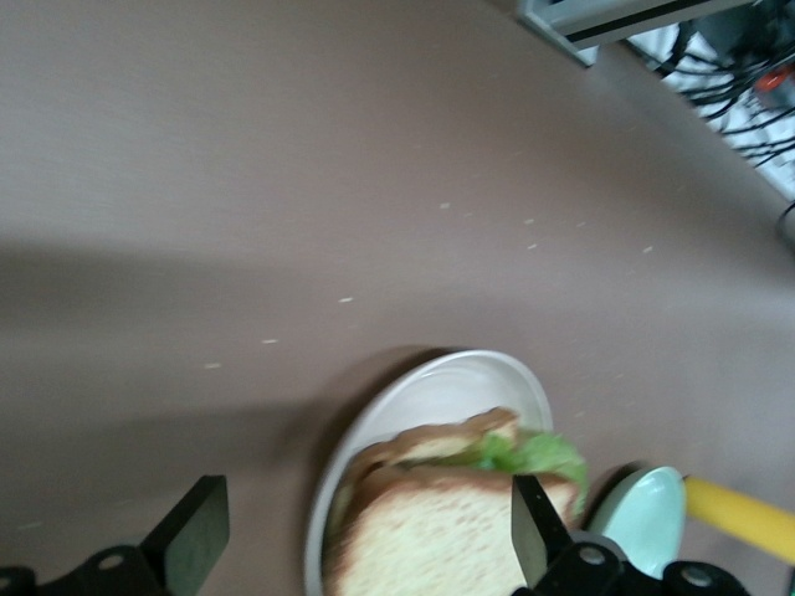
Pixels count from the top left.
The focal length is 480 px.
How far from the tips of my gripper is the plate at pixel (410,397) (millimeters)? 136 millimeters, roughly.
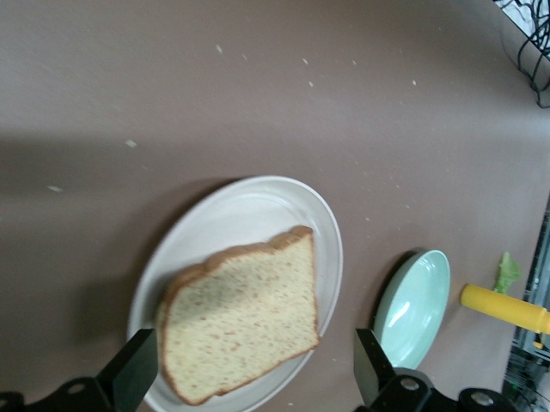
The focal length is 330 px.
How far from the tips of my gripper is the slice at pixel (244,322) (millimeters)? 106 millimeters, roughly.
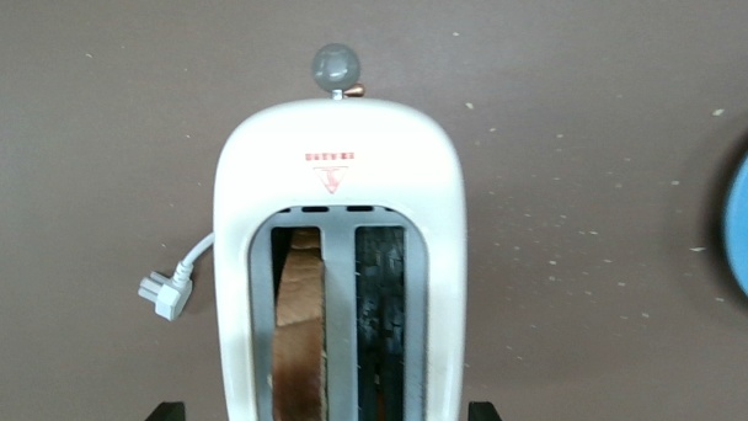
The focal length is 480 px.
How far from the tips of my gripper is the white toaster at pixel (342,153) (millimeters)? 116 millimeters, roughly.
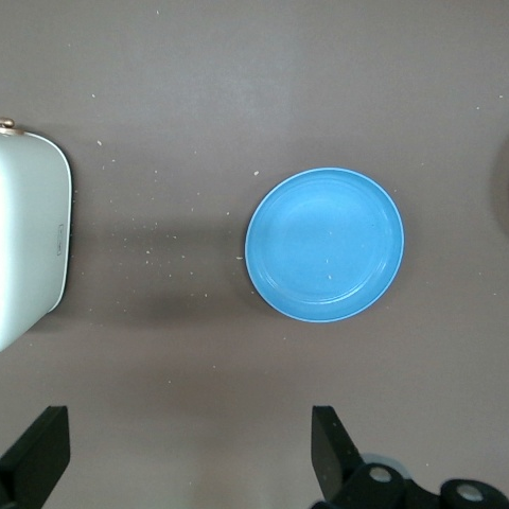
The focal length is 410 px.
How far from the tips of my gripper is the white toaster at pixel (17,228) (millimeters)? 296 millimeters, roughly.
